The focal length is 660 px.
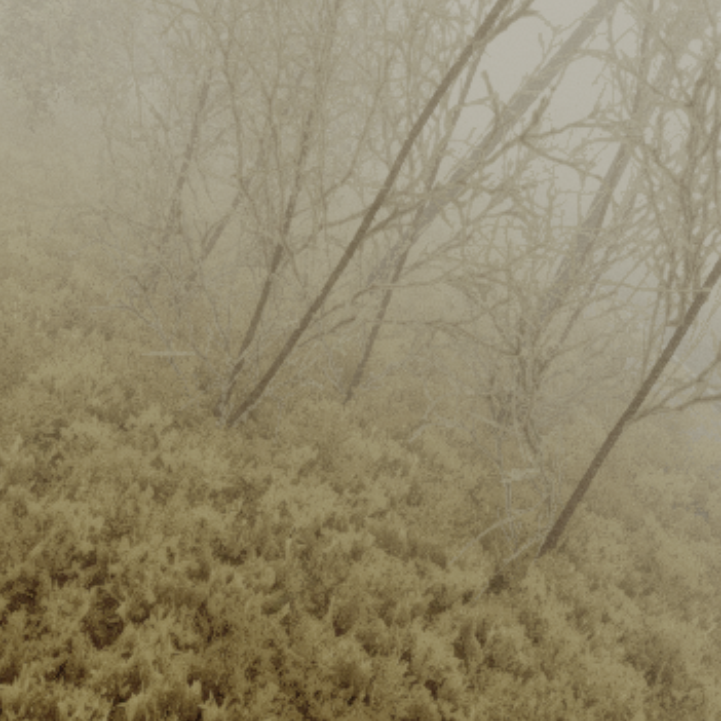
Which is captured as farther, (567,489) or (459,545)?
(567,489)

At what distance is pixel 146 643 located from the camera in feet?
15.4

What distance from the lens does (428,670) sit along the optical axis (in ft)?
18.8

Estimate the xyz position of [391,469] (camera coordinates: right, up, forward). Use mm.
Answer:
(388, -1314, 8282)

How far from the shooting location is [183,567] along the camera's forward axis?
5318 millimetres

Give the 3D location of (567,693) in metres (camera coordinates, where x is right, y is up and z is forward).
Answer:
(1.72, -2.73, 5.68)

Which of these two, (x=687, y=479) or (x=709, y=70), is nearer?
(x=709, y=70)

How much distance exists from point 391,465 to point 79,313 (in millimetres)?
4563

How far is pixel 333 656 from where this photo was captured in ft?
18.0

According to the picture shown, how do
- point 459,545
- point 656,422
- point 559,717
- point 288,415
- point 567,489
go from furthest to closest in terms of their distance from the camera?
point 656,422 → point 567,489 → point 288,415 → point 459,545 → point 559,717

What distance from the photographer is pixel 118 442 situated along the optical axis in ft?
21.6

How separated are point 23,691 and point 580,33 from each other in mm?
11245

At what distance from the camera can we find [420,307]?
39.8 ft

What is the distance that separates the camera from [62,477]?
597 cm

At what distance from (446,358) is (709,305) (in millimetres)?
19097

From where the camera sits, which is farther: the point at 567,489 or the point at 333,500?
the point at 567,489

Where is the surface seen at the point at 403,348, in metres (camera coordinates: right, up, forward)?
(0.72, 0.24, 10.90)

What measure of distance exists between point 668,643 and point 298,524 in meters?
3.91

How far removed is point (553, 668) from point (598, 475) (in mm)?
3585

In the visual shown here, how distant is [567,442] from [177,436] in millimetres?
5958

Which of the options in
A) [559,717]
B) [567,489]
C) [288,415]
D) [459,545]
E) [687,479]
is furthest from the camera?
[687,479]

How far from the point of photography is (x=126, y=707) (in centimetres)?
441

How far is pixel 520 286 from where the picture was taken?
5.25 meters
